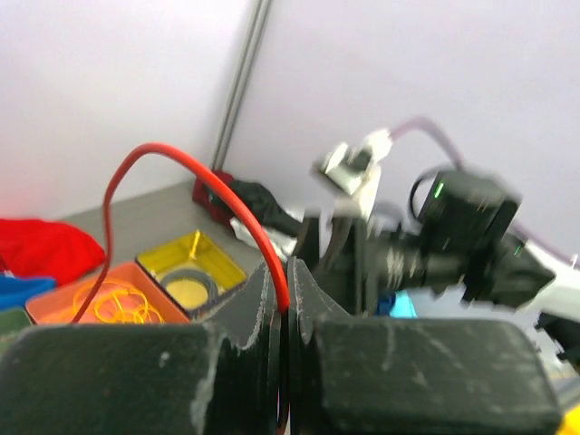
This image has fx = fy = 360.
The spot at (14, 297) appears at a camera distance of 53.8cm.
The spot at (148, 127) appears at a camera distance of 80.8cm.
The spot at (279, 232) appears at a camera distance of 86.5cm.
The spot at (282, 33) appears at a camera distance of 84.4cm.
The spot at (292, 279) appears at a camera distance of 11.0cm.
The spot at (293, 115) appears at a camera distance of 89.8cm.
